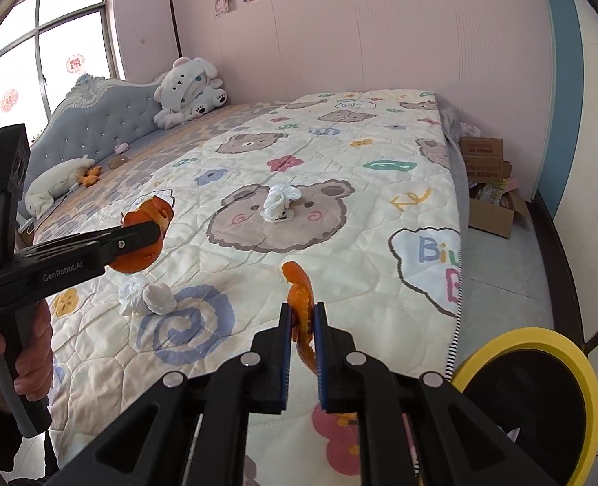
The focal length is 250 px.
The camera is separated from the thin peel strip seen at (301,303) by 0.11 meters.
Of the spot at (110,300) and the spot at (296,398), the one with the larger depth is the spot at (110,300).
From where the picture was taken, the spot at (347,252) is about 0.29 meters away.
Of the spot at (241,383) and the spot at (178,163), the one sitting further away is the spot at (178,163).
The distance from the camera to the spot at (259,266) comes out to 0.30 meters.
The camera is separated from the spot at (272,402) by 0.06 meters.
